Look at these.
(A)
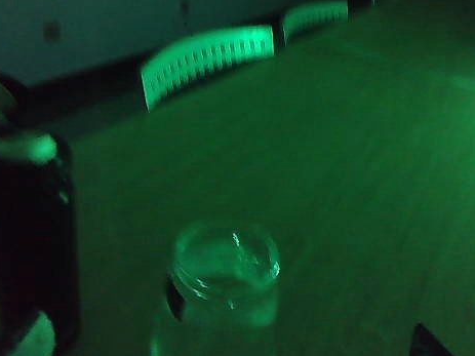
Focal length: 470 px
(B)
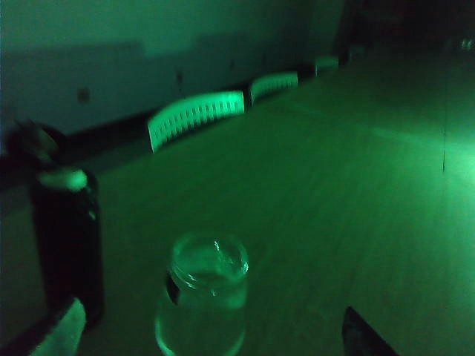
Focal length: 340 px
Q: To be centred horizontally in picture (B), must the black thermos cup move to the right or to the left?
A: right
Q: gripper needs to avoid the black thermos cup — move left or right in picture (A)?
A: right
